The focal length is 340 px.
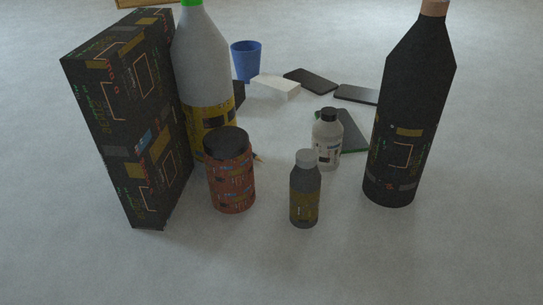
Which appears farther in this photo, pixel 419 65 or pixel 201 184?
pixel 201 184

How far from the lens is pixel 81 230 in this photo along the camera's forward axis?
53.9 cm

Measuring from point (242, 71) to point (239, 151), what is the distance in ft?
1.526

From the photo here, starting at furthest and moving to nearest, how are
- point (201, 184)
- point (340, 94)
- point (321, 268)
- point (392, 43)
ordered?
point (392, 43) > point (340, 94) > point (201, 184) > point (321, 268)

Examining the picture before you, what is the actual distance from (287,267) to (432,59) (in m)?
0.329

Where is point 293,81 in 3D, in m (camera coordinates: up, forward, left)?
(0.179, 0.864, -0.055)

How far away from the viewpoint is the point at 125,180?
470 millimetres

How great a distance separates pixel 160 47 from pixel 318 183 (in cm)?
29.6

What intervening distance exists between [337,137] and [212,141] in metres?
0.221

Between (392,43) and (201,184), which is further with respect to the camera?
(392,43)

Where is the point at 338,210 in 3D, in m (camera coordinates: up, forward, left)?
(-0.095, 0.557, -0.109)

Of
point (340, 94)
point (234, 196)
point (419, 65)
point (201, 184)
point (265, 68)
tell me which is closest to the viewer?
point (419, 65)

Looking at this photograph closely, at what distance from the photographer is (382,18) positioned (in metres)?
1.333

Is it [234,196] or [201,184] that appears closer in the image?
[234,196]

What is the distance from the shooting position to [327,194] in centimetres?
58.6

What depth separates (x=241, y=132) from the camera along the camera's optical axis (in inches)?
20.12

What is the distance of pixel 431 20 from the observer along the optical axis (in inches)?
15.79

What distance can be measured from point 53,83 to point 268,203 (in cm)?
77.3

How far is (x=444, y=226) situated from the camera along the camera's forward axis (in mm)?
525

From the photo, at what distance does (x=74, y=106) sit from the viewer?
2.789ft

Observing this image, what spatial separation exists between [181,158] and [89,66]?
9.71 inches

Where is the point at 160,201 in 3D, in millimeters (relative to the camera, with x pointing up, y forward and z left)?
(-75, 515, 167)

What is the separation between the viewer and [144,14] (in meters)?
0.486
